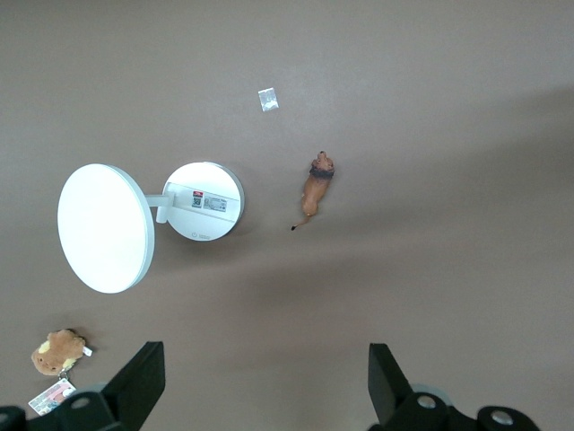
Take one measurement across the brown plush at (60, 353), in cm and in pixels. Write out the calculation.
Actual size ≈ 6.3 cm
Opposite edges: (47, 337), (71, 368)
Size in the image = √((71 − 47)² + (368 − 337)²) = 39 px
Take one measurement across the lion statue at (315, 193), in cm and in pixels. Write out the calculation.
Actual size ≈ 3.1 cm
Opposite edges: (303, 189), (324, 196)
Size in the image = √((324 − 303)² + (196 − 189)²) = 22 px
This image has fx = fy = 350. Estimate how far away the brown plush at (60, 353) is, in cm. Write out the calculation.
Depth = focal length × actual size ÷ size in the image = 350 × 6.3 ÷ 39 = 56.5 cm
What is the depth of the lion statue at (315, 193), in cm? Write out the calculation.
Depth = focal length × actual size ÷ size in the image = 350 × 3.1 ÷ 22 = 49.3 cm
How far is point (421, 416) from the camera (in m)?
0.097
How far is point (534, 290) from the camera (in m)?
0.560
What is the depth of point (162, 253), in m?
0.560
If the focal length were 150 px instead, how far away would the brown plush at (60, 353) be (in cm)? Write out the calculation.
Depth = focal length × actual size ÷ size in the image = 150 × 6.3 ÷ 39 = 24.2 cm
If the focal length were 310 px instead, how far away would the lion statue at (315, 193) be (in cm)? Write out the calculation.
Depth = focal length × actual size ÷ size in the image = 310 × 3.1 ÷ 22 = 43.7 cm
